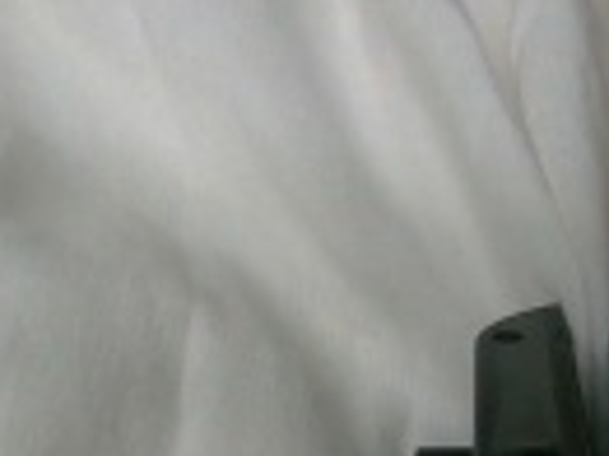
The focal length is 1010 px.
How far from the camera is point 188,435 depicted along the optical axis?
0.412 feet

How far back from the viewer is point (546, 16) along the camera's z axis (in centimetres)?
14.0

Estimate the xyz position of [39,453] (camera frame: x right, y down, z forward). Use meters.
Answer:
(-0.031, 0.027, 0.125)

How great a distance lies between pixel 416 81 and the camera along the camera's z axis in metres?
0.14

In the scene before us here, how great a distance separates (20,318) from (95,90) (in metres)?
0.04

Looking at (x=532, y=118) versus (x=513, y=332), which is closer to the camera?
(x=513, y=332)

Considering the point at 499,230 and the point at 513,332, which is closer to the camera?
the point at 513,332

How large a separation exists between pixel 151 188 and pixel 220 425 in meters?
0.04

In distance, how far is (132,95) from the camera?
161mm

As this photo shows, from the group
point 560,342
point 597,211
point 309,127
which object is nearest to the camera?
point 560,342

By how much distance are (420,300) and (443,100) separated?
0.099ft

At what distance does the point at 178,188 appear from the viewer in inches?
5.84

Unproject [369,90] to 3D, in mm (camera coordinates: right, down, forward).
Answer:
(10, -19, 146)

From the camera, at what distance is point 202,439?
12.5 centimetres

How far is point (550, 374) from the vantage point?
0.290 feet

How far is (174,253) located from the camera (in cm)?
14.1

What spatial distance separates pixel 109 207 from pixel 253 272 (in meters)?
0.03

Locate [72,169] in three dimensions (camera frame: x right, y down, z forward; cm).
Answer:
(-3.2, -0.8, 15.5)

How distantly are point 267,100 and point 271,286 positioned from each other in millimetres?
31

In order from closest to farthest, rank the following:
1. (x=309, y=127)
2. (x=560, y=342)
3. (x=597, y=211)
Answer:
1. (x=560, y=342)
2. (x=597, y=211)
3. (x=309, y=127)

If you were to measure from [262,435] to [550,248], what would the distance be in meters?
0.04

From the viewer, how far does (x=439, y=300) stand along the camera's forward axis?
0.12m
